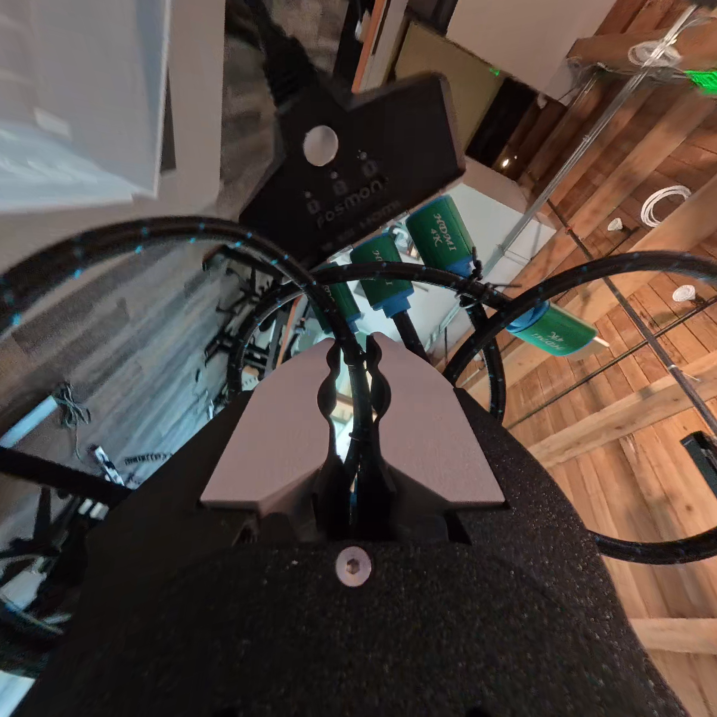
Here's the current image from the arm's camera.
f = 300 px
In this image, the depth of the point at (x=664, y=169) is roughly 2.97 m.
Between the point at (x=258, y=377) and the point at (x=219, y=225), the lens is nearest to the point at (x=219, y=225).
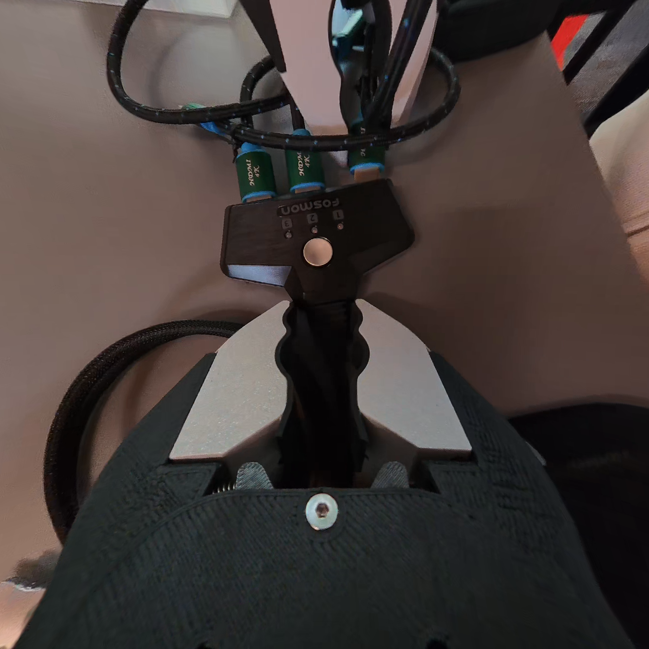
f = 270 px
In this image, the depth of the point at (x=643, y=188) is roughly 0.16 m.
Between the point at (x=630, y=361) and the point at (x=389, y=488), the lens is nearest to the point at (x=389, y=488).
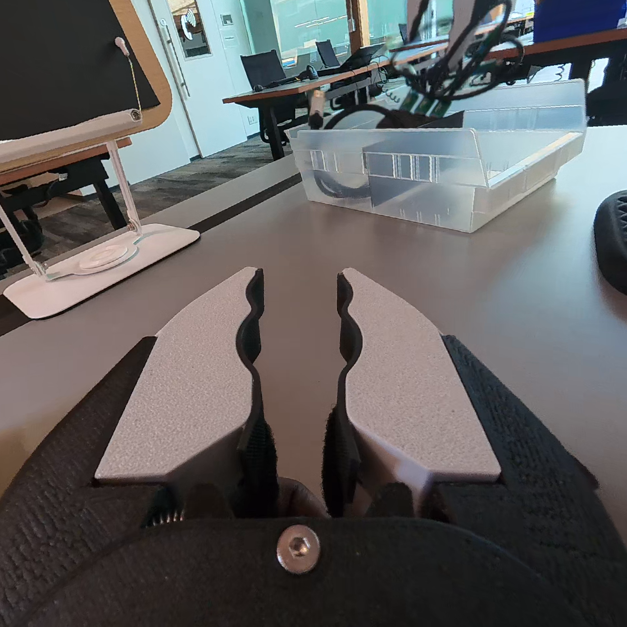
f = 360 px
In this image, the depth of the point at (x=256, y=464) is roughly 0.20 m.
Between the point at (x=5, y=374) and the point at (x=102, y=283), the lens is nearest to the point at (x=5, y=374).
